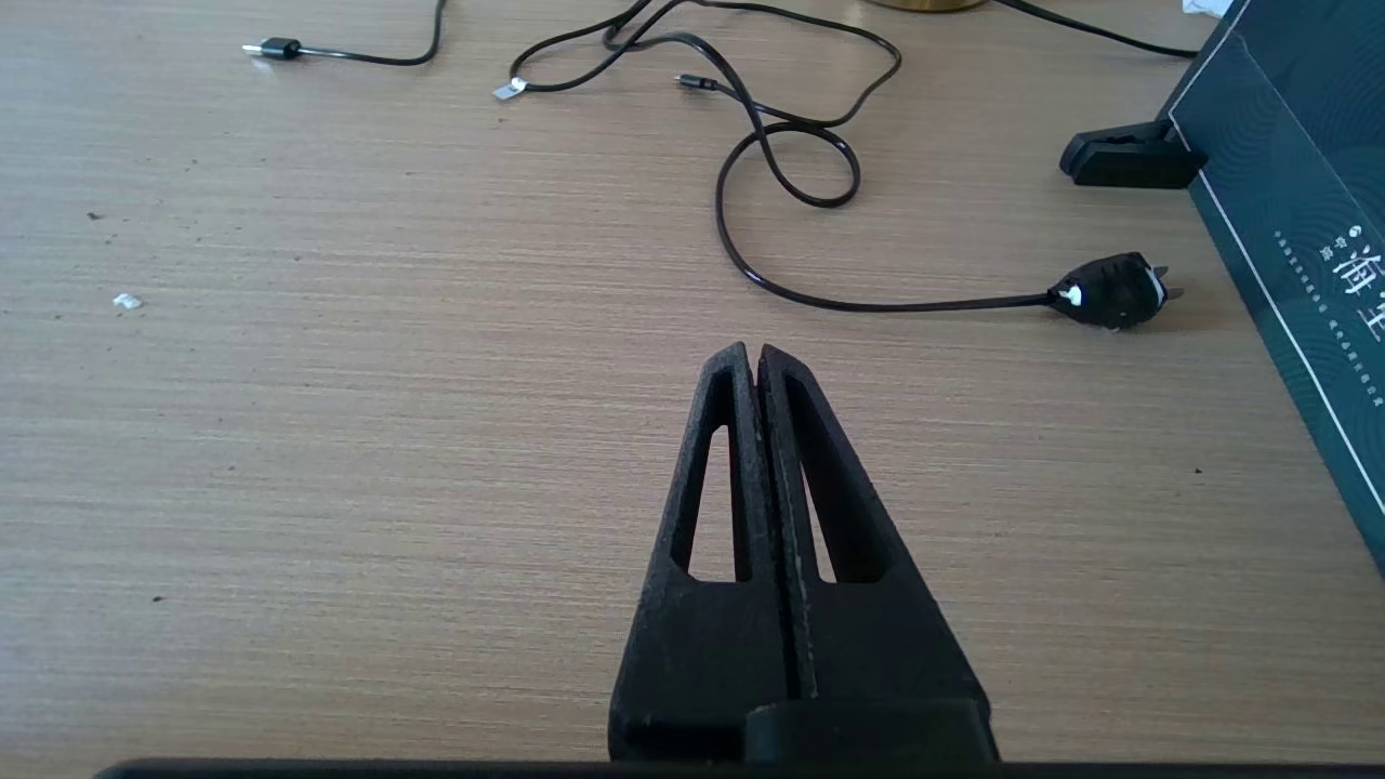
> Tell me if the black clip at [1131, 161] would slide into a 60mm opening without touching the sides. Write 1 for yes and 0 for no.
1
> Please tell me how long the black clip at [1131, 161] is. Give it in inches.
about 3.0in
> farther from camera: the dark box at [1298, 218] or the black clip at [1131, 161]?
the black clip
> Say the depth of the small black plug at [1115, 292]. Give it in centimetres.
about 33.5cm
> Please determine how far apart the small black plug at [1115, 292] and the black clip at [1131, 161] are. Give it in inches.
about 4.4in
